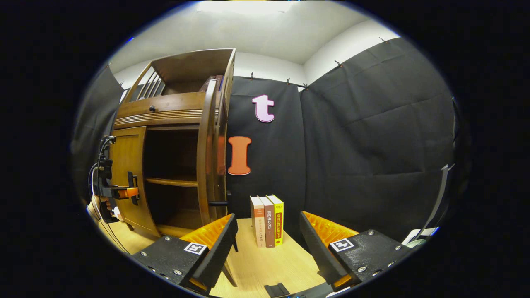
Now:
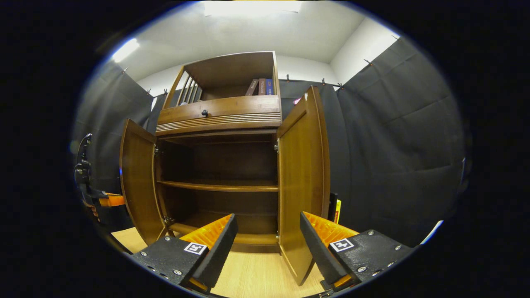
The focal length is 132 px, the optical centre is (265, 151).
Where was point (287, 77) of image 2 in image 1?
[251, 75]
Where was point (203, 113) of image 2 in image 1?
[152, 108]
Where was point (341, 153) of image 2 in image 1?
[297, 153]
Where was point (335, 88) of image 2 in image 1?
[299, 89]
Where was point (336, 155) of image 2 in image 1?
[290, 155]
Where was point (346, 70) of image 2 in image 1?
[316, 71]
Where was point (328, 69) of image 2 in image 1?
[300, 70]
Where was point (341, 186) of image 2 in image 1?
[296, 187]
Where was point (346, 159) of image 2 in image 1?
[302, 160]
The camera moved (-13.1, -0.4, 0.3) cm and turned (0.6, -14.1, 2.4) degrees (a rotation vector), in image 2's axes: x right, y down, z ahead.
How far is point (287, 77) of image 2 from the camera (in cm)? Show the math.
In image 1: (251, 75)
Lens distortion: too large to triangulate
Depth: about 125.5 cm
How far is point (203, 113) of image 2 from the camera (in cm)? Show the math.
In image 1: (152, 108)
Lens distortion: too large to triangulate
Depth: about 47.8 cm
